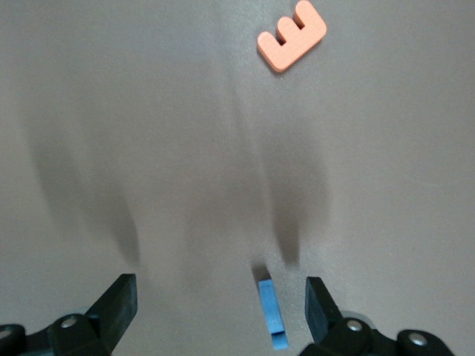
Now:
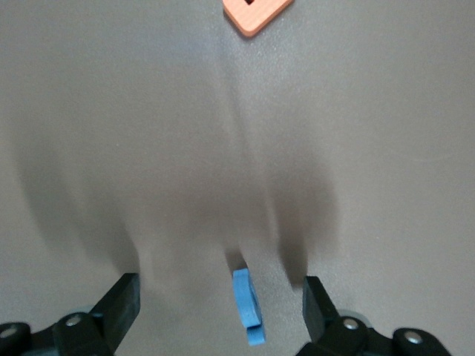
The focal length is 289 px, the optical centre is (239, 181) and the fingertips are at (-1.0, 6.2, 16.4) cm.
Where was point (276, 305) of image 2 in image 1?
[296, 313]
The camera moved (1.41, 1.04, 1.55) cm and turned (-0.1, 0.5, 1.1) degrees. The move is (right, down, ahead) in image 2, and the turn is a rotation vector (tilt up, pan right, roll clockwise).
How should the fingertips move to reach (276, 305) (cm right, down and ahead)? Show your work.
Match in image 1: (296, 313)
Lens distortion: small
Corrected for the turn = (296, 313) rotated by (0.1, -0.5, -1.1) degrees = (296, 311)
Disparity in x = 296 - 276 = 20 px
Pixels from centre = 296 - 239 = 57 px
Depth = (focal length × move right - pixels from centre × move ahead) / disparity = (289 × 1.41 - 57 × 1.55) / 20 = (407.49 - 88.35) / 20 = 319.14 / 20 = 16.0 cm
Right of the camera = (x - centre x) × depth / focal length = (276 - 239) × 16.0 / 289 = 2.0 cm
Down from the camera = (y - centre y) × depth / focal length = (305 - 181) × 16.0 / 289 = 6.9 cm
Offset = (right, down, depth) - fingertips = (2.0, 6.9, 16.0) - (-1.0, 6.2, 16.4) = (3.0, 0.7, -0.4) cm
Would closing now pinch that exact spot? maybe
